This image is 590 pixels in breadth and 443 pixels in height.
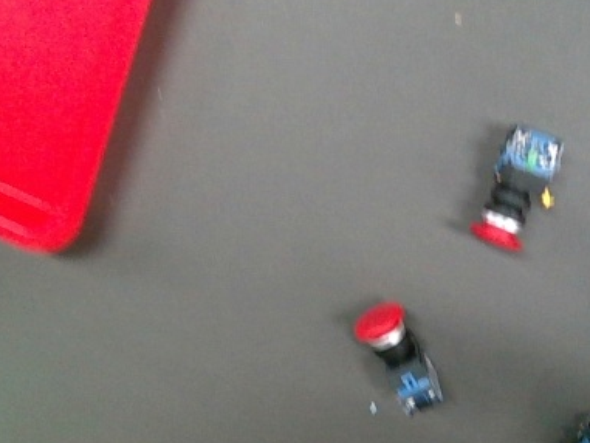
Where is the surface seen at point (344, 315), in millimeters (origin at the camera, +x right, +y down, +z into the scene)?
(38, 71, 451)

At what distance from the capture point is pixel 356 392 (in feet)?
1.52

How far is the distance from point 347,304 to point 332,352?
0.04m

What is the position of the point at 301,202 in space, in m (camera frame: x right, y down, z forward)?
(0.005, -0.013, 0.439)

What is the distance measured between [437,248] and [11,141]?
0.32m

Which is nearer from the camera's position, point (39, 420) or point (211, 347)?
point (211, 347)

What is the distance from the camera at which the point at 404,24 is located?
1.328ft

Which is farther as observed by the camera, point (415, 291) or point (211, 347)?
point (211, 347)

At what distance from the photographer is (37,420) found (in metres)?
0.51

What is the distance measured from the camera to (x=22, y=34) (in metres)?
0.45

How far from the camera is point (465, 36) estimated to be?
15.73 inches

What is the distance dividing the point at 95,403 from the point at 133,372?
0.151 ft

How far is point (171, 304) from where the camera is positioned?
0.47 meters

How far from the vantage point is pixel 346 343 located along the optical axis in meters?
0.46

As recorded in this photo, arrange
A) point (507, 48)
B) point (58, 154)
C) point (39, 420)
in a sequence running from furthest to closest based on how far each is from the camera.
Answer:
1. point (39, 420)
2. point (58, 154)
3. point (507, 48)

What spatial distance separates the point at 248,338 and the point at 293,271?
0.07 meters

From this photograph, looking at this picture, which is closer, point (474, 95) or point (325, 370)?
point (474, 95)

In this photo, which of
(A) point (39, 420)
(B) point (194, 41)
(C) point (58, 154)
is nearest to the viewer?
(B) point (194, 41)

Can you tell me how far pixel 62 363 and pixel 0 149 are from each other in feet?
0.56

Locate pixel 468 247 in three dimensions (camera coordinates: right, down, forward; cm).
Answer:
(12.6, 1.9, 42.6)

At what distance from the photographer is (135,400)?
0.49 meters

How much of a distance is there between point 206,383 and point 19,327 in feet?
0.51

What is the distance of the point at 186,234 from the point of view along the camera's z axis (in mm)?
457
